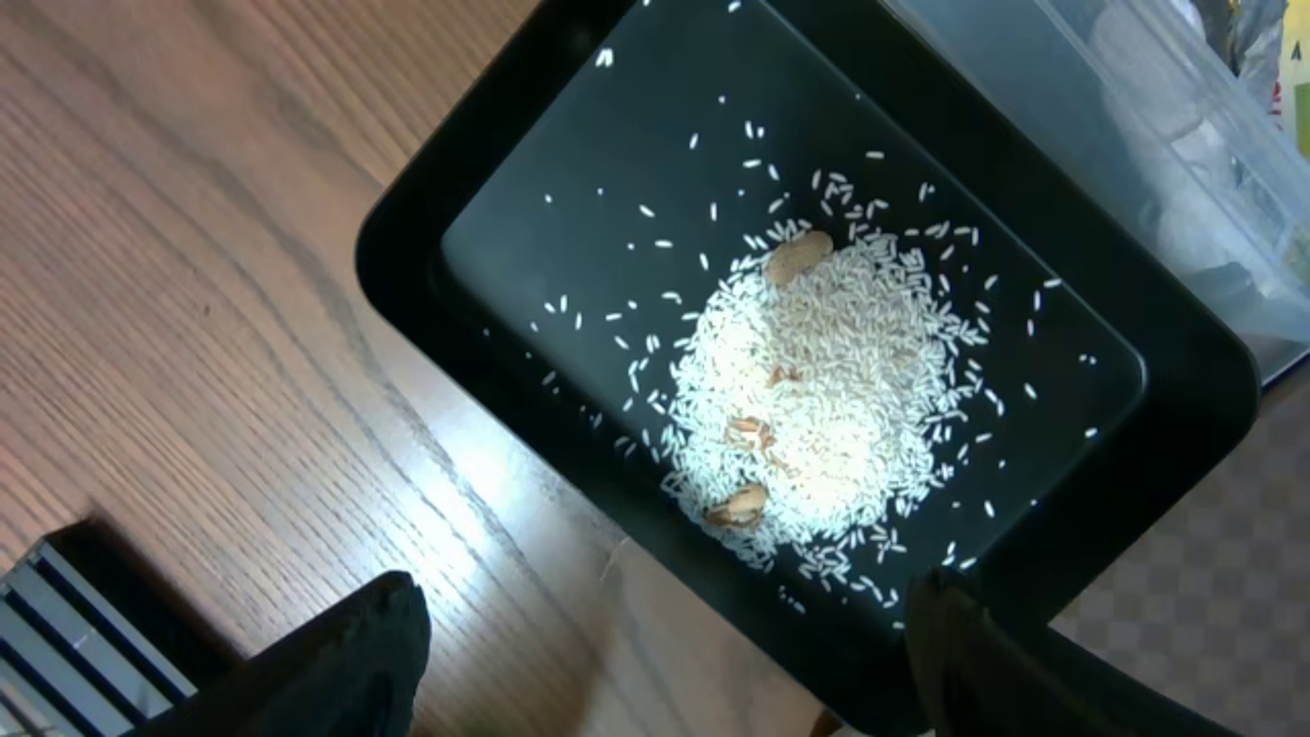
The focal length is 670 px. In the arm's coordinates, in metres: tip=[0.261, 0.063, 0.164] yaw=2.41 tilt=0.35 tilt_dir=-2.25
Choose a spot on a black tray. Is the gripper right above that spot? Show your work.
Black tray: pixel (565, 129)
Going straight down, the gripper lands at: (667, 410)
Offset right in the image: about -0.040 m
Offset up in the image: about 0.109 m
Image right, in the arm's axes = (cos(yaw), sin(yaw)) = (cos(2.41), sin(2.41)) = (-0.744, 0.668)
Image up, in the arm's axes = (-sin(yaw), cos(yaw)) = (-0.668, -0.744)
Move = offset right * image right + offset up * image up = -0.040 * (-0.744, 0.668) + 0.109 * (-0.668, -0.744) = (-0.043, -0.108) m
Target = tip + move = (0.261, 0.063) + (-0.043, -0.108) = (0.218, -0.045) m
Length of the move = sqrt((-0.043)^2 + (-0.108)^2) = 0.116 m
Lined up (within 0.02 m)? 0.116 >= 0.02, so no
